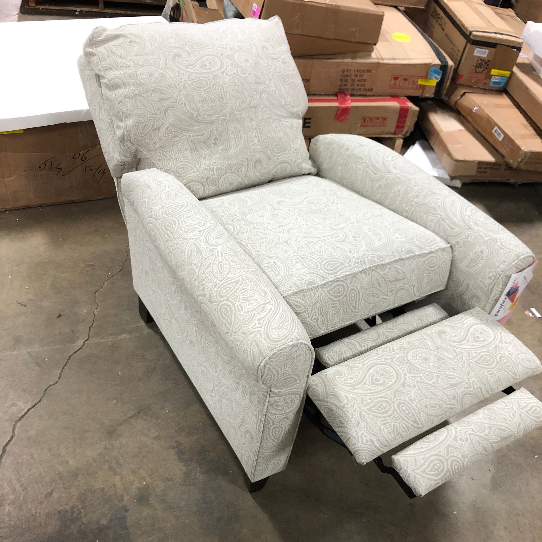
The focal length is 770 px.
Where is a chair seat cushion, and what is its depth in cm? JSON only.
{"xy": [332, 249], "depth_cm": 182.7}
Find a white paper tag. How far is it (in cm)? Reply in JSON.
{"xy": [512, 294], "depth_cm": 187.4}
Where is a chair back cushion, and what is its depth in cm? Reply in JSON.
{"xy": [205, 99], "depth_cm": 191.9}
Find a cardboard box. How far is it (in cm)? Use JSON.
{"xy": [382, 65], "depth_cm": 267.4}
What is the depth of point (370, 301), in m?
1.840
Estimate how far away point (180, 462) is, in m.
1.896
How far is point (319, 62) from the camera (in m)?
2.593
